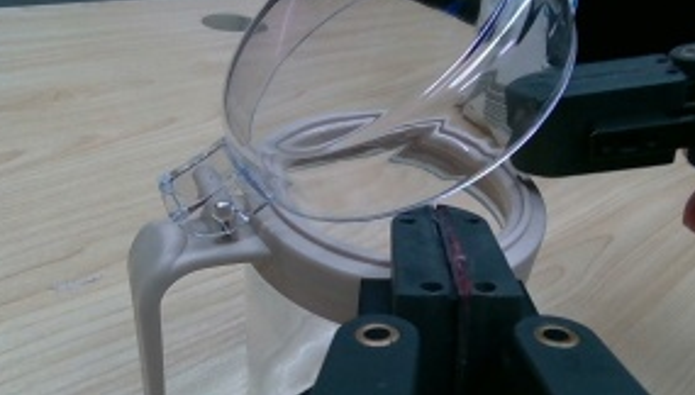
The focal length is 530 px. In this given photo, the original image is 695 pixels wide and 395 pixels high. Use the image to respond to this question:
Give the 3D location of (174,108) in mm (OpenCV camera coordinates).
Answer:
(-111, -57, 353)

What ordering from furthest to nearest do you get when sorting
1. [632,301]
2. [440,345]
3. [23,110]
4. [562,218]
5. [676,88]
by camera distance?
[23,110] > [562,218] > [632,301] > [676,88] > [440,345]

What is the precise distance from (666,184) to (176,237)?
1.117ft

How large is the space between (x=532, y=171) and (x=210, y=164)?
0.249 feet

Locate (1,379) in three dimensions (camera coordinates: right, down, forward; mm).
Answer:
(-117, 62, 183)

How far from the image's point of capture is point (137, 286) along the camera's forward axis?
4.49 inches

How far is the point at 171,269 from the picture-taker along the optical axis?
0.114 meters

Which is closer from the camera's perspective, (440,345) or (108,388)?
(440,345)

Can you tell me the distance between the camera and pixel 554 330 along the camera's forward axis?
0.060 metres

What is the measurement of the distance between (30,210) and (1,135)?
0.253 ft

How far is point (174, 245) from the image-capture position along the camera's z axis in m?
0.112

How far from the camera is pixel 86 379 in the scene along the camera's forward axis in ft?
0.612

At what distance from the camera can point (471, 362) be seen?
67 mm

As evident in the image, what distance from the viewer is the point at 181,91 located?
1.225ft

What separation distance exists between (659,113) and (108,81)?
0.351 meters

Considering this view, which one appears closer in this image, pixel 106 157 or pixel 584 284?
pixel 584 284

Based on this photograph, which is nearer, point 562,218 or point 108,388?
point 108,388

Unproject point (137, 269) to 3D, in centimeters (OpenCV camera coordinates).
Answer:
(-4.4, 1.5, 11.4)

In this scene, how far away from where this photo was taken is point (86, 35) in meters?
0.435

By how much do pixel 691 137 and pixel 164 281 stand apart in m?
0.122

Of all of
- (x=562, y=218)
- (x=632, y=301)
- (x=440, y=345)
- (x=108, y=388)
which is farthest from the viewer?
(x=562, y=218)

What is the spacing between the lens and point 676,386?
0.673 feet

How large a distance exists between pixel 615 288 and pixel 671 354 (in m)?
0.041
